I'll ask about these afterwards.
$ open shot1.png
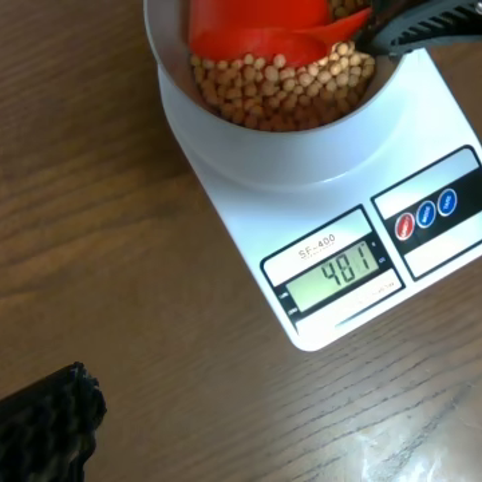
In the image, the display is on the right.
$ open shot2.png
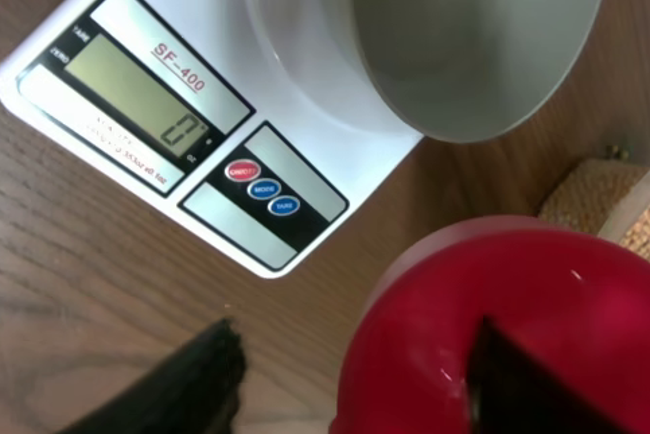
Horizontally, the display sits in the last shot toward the left.
